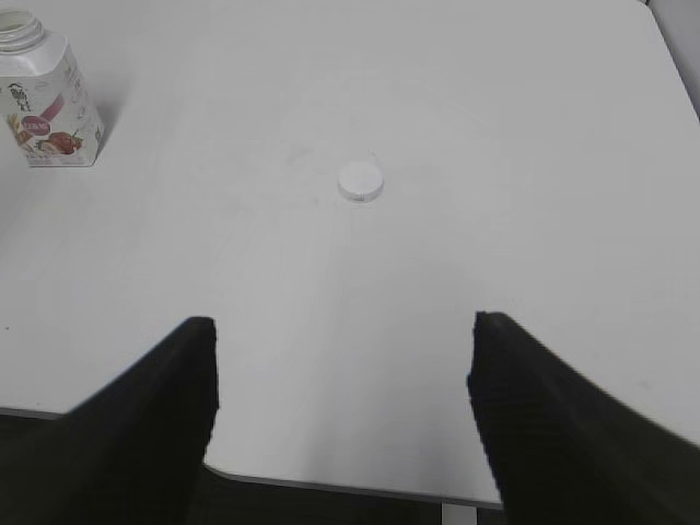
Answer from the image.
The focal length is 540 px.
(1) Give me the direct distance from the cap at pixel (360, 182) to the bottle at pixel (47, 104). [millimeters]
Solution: 244
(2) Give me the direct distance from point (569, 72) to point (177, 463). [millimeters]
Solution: 576
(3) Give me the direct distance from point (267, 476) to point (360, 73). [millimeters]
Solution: 391
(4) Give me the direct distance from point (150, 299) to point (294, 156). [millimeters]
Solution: 174
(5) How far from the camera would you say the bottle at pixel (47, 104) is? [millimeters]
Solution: 400
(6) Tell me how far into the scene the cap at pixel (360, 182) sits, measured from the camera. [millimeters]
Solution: 456
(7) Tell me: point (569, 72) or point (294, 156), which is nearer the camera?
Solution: point (294, 156)
